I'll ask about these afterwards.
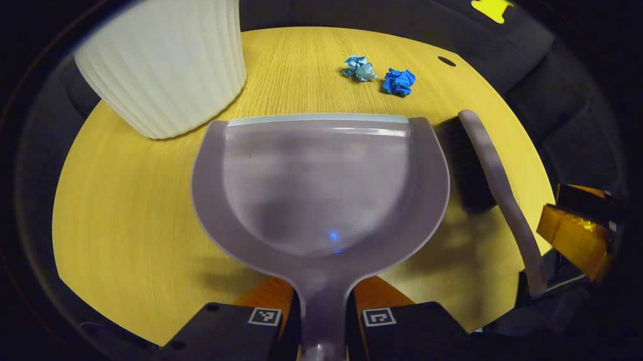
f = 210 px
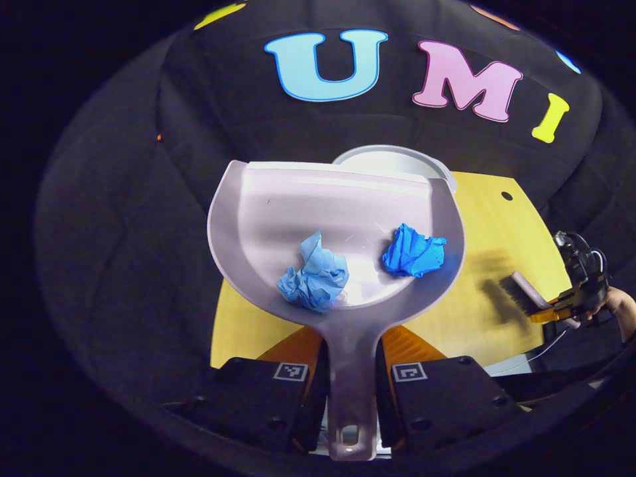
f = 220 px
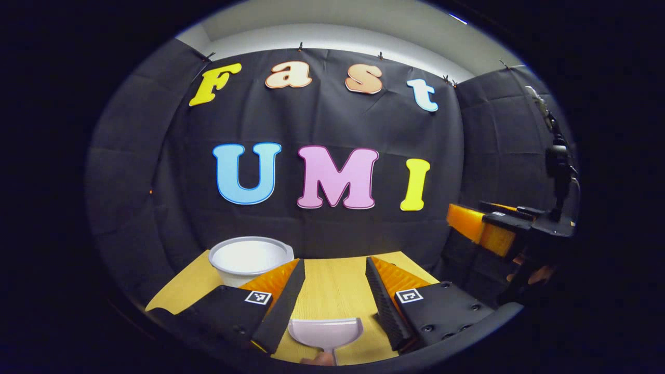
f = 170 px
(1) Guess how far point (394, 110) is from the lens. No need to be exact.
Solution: ~53 cm
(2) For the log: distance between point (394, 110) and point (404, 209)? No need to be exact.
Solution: ~44 cm
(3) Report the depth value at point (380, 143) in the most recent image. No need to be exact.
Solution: ~55 cm
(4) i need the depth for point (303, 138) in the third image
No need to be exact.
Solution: ~52 cm
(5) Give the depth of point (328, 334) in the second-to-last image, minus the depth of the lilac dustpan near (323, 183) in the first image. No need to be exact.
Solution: -5 cm
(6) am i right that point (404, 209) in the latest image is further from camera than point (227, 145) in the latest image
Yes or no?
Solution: Yes
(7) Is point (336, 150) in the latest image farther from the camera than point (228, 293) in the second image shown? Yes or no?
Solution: Yes
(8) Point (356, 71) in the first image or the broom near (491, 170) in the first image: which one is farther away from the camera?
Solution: Point (356, 71) in the first image
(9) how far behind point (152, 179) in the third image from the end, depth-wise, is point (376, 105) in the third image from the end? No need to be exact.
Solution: ~6 cm
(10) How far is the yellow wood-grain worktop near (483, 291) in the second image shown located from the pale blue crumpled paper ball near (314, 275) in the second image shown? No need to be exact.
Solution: ~42 cm
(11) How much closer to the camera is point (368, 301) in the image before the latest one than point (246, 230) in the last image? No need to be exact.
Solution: 42 cm
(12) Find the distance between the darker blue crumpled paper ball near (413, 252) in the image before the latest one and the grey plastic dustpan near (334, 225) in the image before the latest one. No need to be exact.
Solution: ~7 cm
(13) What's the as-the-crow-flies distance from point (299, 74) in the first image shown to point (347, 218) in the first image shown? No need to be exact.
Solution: ~23 cm
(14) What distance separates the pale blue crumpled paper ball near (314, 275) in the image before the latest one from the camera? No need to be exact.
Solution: ~15 cm
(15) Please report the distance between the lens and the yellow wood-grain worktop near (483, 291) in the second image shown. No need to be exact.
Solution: ~34 cm
